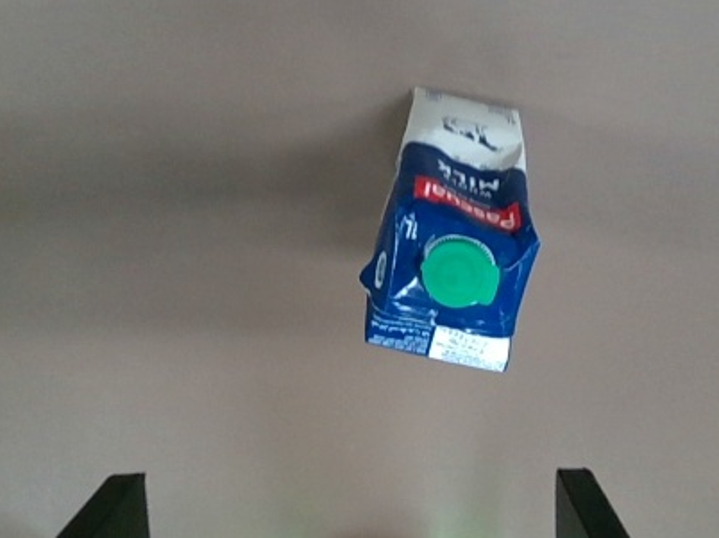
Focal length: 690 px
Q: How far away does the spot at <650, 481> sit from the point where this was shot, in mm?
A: 627
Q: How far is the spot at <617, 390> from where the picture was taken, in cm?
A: 58.3
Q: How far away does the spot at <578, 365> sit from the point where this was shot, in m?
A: 0.574
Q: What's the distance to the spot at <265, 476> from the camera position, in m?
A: 0.662
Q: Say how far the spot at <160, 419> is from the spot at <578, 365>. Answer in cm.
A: 37.2
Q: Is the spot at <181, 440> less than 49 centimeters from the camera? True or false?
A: False
